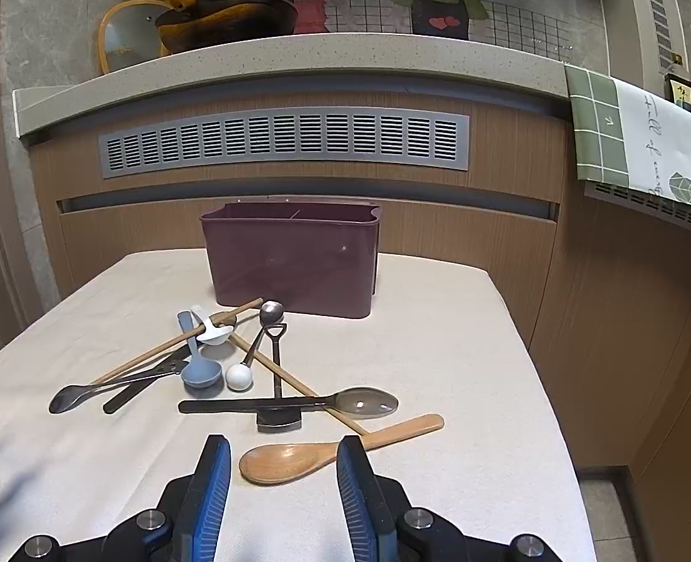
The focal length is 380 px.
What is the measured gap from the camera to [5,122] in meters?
0.475

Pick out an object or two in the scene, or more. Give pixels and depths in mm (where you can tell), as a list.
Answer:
- tan wooden spoon [316, 454]: 224 mm
- maroon bin [291, 273]: 395 mm
- green-checked towel [659, 148]

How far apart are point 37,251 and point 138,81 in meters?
0.419

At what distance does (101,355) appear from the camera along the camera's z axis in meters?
0.324

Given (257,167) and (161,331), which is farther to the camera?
(257,167)

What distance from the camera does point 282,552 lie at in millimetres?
164

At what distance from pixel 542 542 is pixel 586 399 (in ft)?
2.393

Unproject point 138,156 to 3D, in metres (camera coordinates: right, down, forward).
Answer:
(-0.333, -0.223, 0.554)

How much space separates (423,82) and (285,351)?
41.0 centimetres

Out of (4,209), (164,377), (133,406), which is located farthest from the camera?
(4,209)

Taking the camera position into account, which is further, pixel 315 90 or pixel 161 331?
pixel 315 90

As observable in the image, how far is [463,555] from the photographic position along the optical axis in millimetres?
59

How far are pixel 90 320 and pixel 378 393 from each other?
1.159 feet

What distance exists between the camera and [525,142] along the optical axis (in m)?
0.490

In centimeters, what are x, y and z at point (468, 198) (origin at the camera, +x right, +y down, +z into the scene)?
(18.2, -12.5, 54.0)

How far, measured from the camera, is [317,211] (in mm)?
440

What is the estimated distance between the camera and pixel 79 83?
66.3 cm

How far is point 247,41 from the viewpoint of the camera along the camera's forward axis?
0.453m
